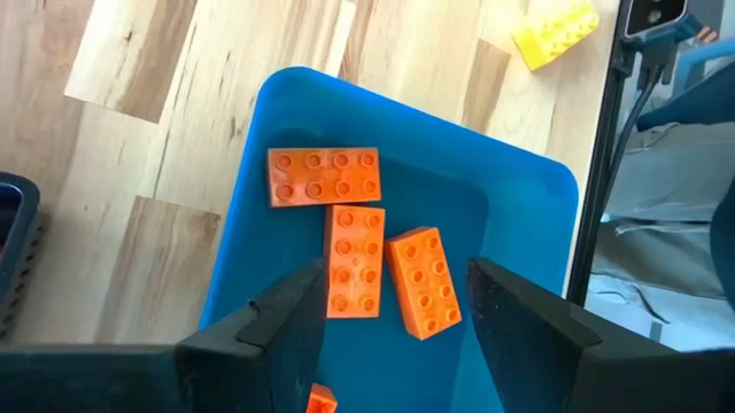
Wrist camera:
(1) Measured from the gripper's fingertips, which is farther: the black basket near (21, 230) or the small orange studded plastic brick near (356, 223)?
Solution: The black basket.
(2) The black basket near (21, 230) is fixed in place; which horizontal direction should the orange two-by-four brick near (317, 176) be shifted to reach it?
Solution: Left.
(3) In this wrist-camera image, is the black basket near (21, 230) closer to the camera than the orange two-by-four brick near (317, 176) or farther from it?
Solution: Closer.
